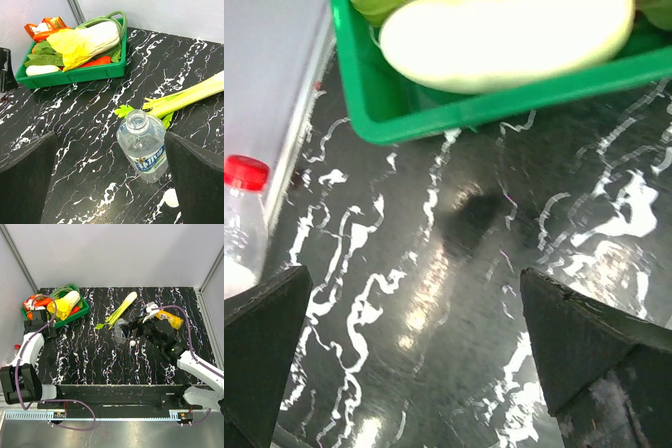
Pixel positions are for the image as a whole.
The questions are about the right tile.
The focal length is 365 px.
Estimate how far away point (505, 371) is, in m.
0.259
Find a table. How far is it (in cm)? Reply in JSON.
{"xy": [414, 275], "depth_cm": 27.2}
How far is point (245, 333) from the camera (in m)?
0.095
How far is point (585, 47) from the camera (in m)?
0.176
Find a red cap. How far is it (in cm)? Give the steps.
Pixel: (244, 172)
Edge pixels: (241, 191), (249, 157)
Span in pixels = √((249 − 241)² + (191 − 157)²) = 35 px
Real span ≈ 2.6 cm
Depth = focal length × real span / span in pixels = 365 × 2.6 / 35 = 27.1 cm
